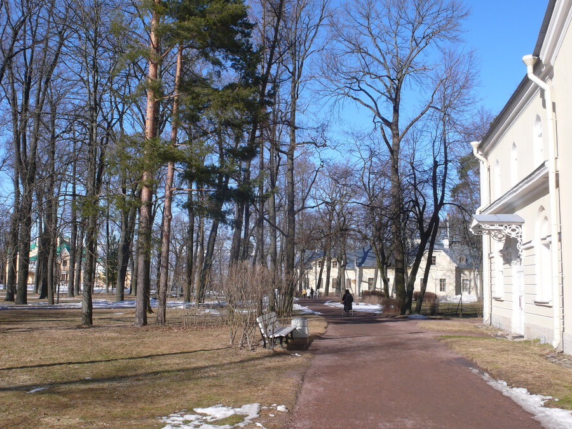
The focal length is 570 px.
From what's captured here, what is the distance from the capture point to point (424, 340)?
1568 cm

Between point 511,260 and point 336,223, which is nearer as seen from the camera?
point 511,260

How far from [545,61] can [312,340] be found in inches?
348

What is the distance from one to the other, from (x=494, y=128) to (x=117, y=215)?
1203 cm

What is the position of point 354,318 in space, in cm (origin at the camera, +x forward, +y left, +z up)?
(2621, -314, -477)

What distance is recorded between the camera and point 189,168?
16454 millimetres

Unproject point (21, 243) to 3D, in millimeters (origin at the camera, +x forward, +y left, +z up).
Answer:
(19073, 8992, -972)

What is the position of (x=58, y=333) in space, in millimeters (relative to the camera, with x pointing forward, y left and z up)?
(15009, 6064, -3188)

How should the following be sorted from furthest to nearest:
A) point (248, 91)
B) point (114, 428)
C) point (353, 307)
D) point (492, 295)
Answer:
point (353, 307) → point (492, 295) → point (248, 91) → point (114, 428)

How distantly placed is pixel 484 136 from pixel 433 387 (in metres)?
13.0

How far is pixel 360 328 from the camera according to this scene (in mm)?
20193

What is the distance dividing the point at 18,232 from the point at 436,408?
17592mm

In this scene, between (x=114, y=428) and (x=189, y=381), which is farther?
(x=189, y=381)

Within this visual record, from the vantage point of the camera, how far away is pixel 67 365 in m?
9.72

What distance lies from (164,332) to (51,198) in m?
4.93

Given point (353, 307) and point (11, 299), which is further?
point (353, 307)

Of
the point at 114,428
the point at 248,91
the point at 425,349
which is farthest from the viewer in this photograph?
the point at 248,91

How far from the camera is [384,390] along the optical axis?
8.59 m

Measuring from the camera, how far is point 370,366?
1100 centimetres

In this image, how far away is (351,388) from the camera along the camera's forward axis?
873 cm

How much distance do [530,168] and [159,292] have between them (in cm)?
1160

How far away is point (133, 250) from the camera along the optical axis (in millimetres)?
18403

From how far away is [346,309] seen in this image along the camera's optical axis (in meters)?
28.9
